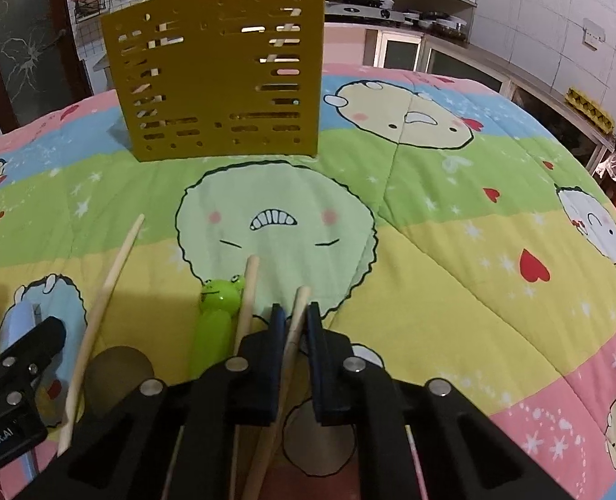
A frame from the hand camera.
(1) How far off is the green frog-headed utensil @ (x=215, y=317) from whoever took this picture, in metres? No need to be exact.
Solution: 0.11 m
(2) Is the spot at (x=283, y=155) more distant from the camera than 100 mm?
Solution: yes
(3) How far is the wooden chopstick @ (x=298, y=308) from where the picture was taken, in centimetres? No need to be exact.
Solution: 12 cm
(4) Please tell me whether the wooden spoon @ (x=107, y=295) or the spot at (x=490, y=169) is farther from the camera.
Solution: the spot at (x=490, y=169)
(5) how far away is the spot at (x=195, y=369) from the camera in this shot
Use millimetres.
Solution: 99 mm
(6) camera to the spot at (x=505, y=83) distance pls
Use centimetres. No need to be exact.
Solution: 83 cm
